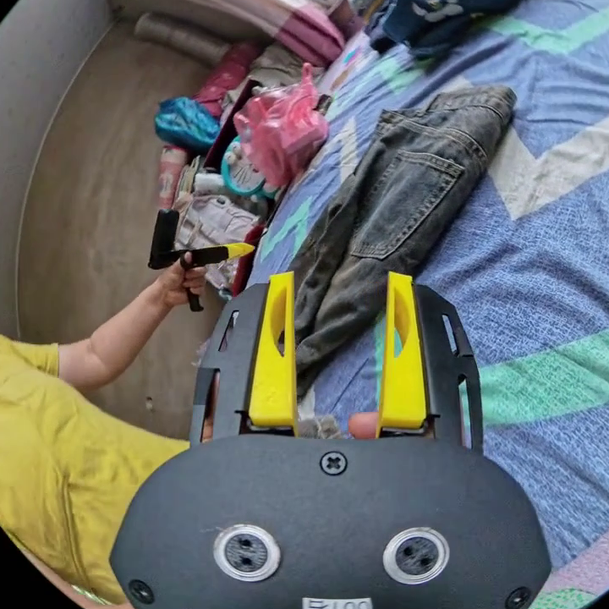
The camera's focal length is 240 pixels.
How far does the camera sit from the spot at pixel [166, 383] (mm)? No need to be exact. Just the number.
2376
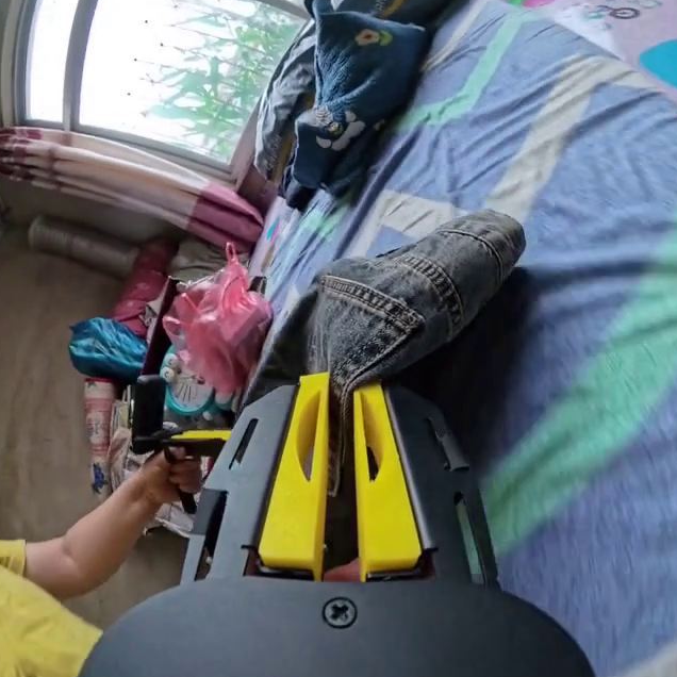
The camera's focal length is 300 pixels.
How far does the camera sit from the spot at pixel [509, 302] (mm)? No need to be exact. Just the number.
199
